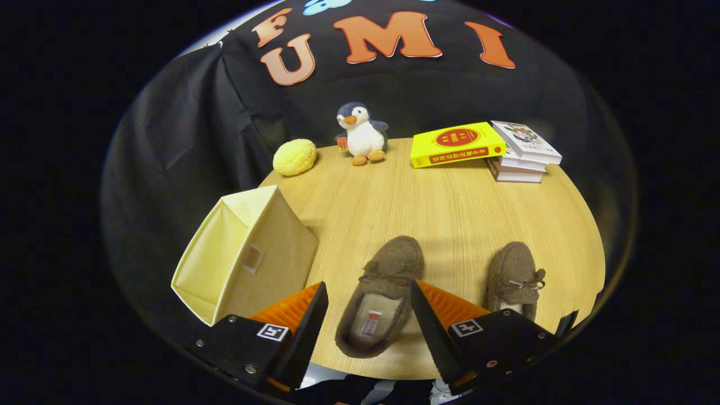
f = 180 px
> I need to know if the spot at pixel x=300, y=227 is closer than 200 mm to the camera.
no
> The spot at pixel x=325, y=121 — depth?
774 mm
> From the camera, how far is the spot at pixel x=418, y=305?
114 mm
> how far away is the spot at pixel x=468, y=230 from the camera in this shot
316 mm
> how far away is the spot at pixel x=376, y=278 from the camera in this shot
201 mm
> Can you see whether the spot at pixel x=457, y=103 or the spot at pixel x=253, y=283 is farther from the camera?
the spot at pixel x=457, y=103
